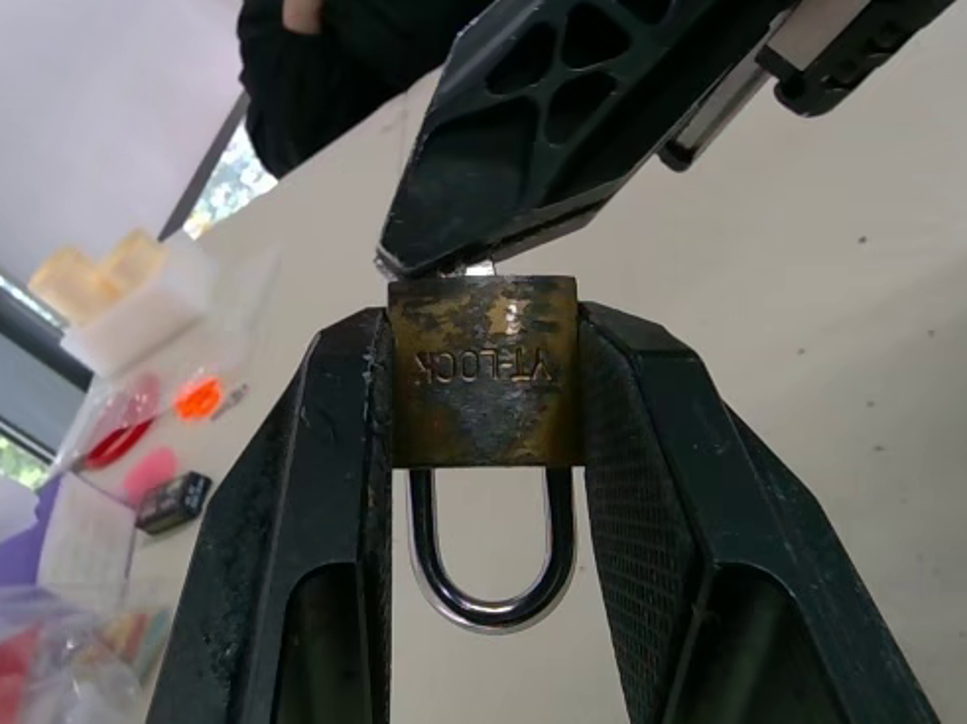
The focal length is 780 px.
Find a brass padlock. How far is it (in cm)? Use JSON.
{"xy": [483, 345], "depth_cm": 9.6}
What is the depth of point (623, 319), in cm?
9.2
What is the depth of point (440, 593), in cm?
10.2
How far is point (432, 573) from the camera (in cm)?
10.3
